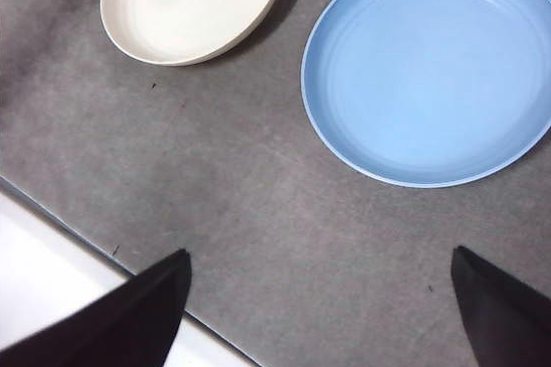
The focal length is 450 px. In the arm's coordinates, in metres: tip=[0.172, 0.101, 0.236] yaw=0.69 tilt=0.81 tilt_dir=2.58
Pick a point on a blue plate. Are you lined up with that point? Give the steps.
Blue plate: at (438, 59)
Going straight down, the gripper lands at: (416, 309)
Error right in the image: about 0.033 m
Error up in the image: about 0.192 m
Image right, in the arm's axes = (cos(yaw), sin(yaw)) = (cos(0.69), sin(0.69)) = (0.771, 0.637)
Image up, in the arm's axes = (-sin(yaw), cos(yaw)) = (-0.637, 0.771)
Move = error right * image right + error up * image up = 0.033 * (0.771, 0.637) + 0.192 * (-0.637, 0.771) = (-0.097, 0.169) m
Goal = tip + move = (0.172, 0.101) + (-0.097, 0.169) = (0.075, 0.270) m
Distance to move = sqrt((-0.097)^2 + 0.169^2) = 0.195 m
Lined up (within 0.02 m)? 0.195 >= 0.02, so no
